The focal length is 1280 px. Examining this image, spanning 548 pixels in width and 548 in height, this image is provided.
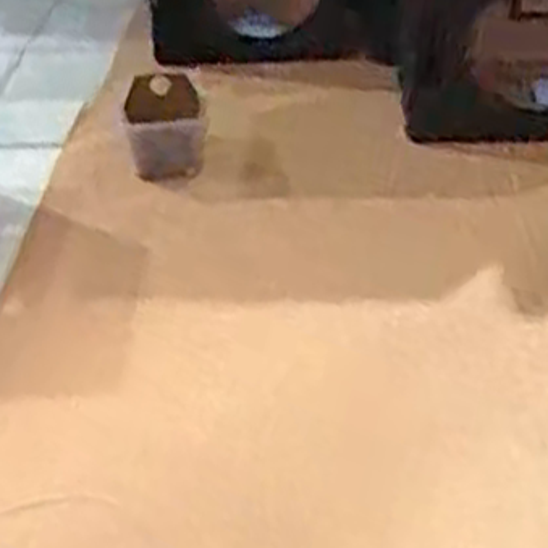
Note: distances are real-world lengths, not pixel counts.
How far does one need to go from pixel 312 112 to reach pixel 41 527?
0.85m

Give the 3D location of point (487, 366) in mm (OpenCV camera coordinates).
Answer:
(197, 84, 1216)

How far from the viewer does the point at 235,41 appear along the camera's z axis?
1.95 meters

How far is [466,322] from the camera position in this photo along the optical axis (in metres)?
1.25

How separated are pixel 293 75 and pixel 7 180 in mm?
440

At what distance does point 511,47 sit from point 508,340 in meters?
0.53

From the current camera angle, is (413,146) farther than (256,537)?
Yes

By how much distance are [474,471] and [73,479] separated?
328 millimetres

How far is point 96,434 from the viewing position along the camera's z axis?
1114 mm

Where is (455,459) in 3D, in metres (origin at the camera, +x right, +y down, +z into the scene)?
(0.151, 0.155, 1.103)

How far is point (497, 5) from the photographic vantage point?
5.100ft

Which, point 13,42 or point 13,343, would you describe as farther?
point 13,42

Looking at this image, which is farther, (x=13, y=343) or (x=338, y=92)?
(x=338, y=92)

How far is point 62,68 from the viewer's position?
6.355 ft

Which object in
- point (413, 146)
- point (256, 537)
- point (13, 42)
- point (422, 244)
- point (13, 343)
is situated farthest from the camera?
point (13, 42)

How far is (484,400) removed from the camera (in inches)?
46.19

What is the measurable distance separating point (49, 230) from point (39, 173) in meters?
0.22

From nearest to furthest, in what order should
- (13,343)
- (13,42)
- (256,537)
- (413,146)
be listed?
(256,537) → (13,343) → (413,146) → (13,42)

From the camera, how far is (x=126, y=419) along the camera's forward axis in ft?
3.73

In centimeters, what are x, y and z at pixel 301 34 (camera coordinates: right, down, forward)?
(4.0, -34.6, 184.2)

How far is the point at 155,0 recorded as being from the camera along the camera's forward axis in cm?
207.9

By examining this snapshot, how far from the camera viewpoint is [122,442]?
1.11m

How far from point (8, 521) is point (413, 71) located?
0.95m
